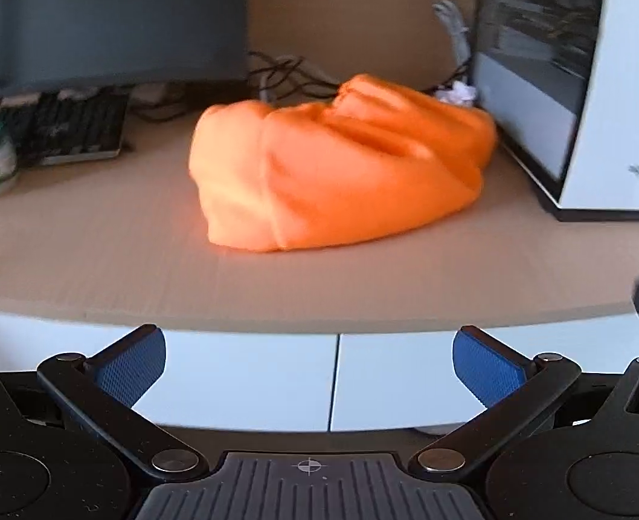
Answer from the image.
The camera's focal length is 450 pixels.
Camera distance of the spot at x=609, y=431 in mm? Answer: roughly 63 mm
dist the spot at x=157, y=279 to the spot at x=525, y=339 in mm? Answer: roughly 327 mm
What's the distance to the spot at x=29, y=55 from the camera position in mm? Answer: roughly 511 mm
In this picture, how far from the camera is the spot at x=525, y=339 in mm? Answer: roughly 373 mm
